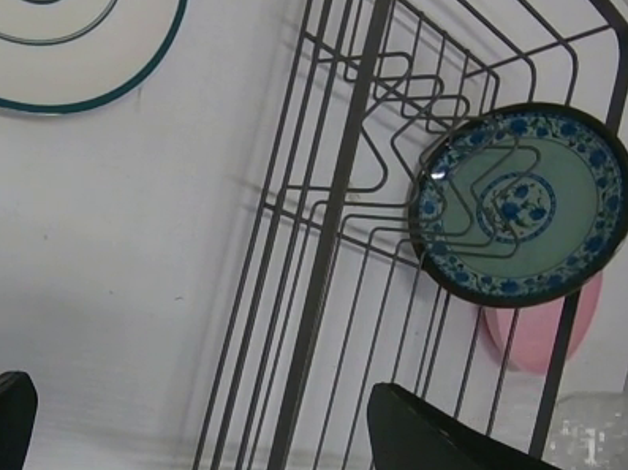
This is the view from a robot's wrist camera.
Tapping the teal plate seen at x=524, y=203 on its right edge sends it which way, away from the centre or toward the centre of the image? Toward the centre
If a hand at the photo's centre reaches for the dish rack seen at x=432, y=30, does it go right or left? Right
